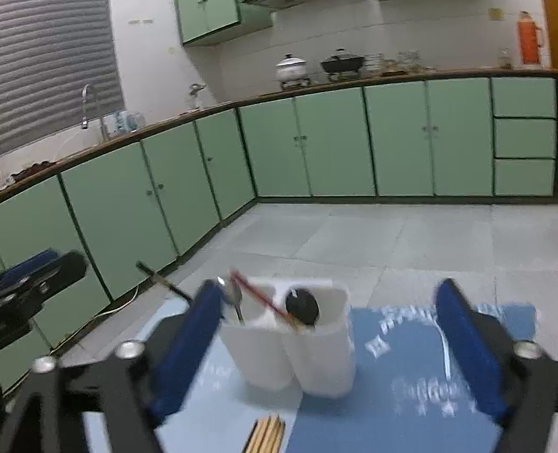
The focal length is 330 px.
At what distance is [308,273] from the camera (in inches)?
60.20

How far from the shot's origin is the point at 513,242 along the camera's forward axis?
1.269 meters

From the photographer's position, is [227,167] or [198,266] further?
[227,167]

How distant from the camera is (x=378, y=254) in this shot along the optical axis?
151.3cm

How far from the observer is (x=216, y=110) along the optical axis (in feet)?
6.877

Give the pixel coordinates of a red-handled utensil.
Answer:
[247,285]

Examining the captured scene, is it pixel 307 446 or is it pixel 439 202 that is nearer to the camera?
pixel 307 446

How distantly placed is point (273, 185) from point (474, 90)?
4.966 feet

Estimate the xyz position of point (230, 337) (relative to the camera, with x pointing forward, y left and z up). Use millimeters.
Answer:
(342, 55, -120)

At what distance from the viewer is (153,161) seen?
1676 millimetres

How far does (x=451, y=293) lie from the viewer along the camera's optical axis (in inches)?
3.89

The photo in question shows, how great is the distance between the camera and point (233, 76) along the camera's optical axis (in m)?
2.741

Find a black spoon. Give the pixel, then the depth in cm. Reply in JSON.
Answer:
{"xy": [302, 307], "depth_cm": 34.6}

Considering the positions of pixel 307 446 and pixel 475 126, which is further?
pixel 475 126

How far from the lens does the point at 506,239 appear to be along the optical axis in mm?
1309

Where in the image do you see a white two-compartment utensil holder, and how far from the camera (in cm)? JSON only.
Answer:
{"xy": [294, 348], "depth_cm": 31.6}

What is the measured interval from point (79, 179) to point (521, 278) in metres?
1.987

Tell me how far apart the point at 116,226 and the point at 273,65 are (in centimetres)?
182.1

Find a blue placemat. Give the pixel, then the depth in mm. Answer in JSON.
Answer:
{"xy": [414, 417], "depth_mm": 289}

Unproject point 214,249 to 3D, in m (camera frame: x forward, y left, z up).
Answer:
(1.977, 0.396, -0.143)

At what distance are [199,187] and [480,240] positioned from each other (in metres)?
1.619
